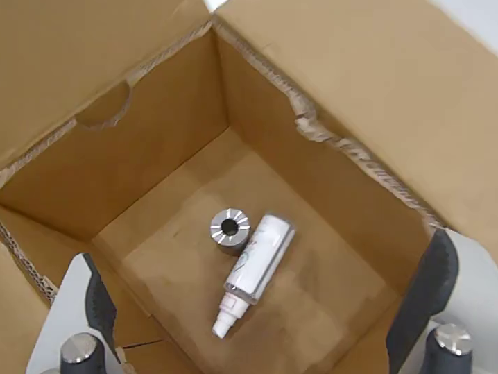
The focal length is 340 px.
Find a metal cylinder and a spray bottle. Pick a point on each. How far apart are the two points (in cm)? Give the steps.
Metal cylinder: at (227, 229), depth ≈ 34.4 cm
Spray bottle: at (256, 261), depth ≈ 33.6 cm
Difference across the image ≈ 4.4 cm
Depth difference = 34.4 - 33.6 = 0.8 cm
Distance = sqrt(difference across the image^2 + depth difference^2) = sqrt(4.4^2 + 0.8^2) = 4.5 cm
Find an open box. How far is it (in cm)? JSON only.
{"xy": [396, 82], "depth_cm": 25.2}
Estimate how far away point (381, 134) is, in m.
0.246
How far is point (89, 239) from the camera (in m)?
0.371
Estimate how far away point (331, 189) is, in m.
0.324
